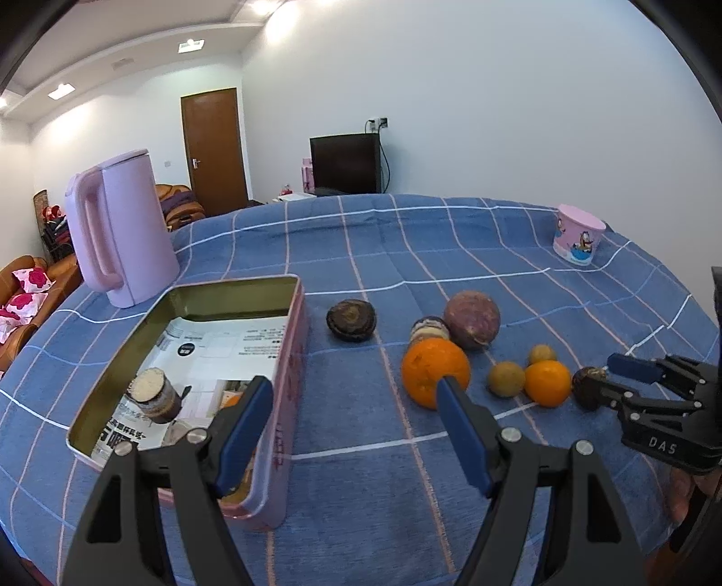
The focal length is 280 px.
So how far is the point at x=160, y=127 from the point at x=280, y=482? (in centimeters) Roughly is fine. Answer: 447
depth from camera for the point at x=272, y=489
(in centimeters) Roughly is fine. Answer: 11
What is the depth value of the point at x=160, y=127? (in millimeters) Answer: 2537
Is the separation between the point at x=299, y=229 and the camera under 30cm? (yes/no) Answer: No.
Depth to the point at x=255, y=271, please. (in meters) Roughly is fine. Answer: 0.36
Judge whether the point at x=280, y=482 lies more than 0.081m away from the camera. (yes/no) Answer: Yes.
